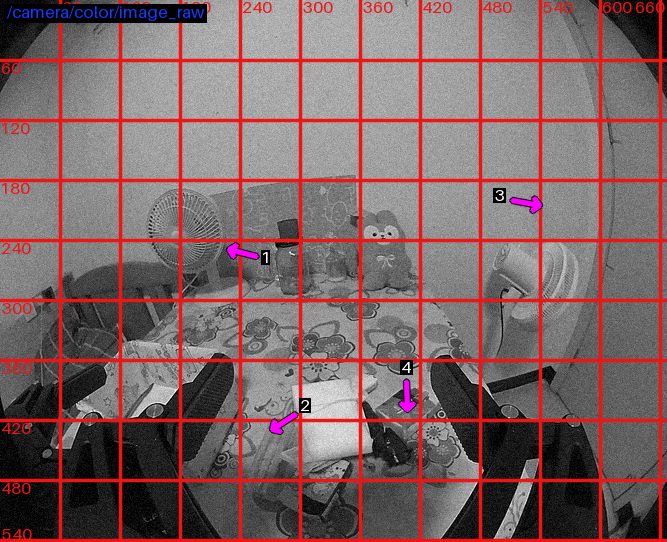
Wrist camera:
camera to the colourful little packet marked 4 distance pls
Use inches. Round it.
Close to 11 inches.

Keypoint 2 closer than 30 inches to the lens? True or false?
true

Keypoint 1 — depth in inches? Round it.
30 inches from the camera.

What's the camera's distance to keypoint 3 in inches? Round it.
26 inches or so.

